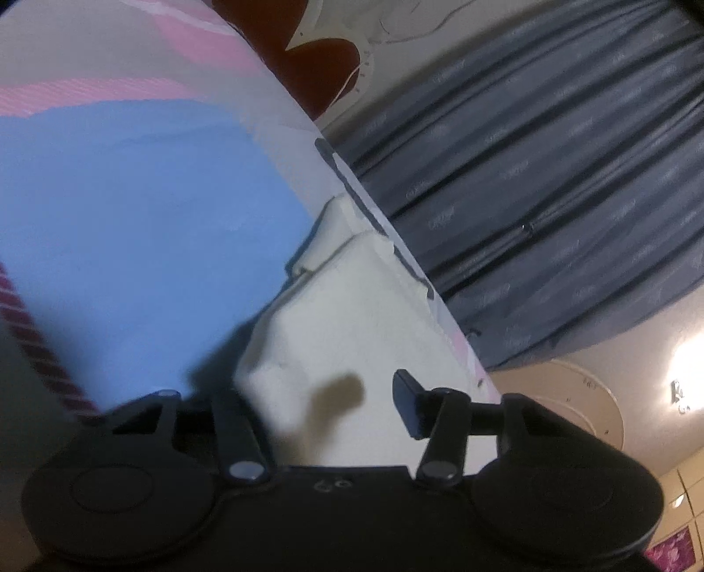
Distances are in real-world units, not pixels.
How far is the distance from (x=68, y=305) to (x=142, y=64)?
18.2cm

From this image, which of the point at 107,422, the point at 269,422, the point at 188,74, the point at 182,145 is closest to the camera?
the point at 107,422

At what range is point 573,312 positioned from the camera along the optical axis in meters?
1.13

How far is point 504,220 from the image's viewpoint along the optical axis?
1124 millimetres

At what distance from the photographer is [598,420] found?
131.6cm

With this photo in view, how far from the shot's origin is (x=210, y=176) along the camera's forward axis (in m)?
0.16

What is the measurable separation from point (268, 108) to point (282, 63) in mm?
1079

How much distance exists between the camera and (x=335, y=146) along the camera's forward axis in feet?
3.72

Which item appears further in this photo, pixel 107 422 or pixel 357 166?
pixel 357 166

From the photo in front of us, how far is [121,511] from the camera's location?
1.57 inches

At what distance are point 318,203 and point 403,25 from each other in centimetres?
123.8

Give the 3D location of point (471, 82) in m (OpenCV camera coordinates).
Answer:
(0.445, -0.764, 0.904)

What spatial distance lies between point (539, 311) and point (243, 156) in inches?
50.44

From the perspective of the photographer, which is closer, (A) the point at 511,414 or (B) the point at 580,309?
(A) the point at 511,414

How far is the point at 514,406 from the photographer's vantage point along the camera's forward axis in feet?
0.29

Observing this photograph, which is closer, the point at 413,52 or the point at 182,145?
the point at 182,145

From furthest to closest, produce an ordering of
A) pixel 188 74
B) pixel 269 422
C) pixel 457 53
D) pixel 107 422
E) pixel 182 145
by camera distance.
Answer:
1. pixel 457 53
2. pixel 188 74
3. pixel 182 145
4. pixel 269 422
5. pixel 107 422

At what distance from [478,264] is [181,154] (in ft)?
3.94

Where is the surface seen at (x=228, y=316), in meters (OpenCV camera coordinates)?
(-0.049, 0.007, 0.131)

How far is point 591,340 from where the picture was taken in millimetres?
1093

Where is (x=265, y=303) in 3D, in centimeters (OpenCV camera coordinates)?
(-3.8, 0.2, 15.5)

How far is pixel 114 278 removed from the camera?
0.310 feet

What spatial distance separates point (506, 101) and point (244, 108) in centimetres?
106.6
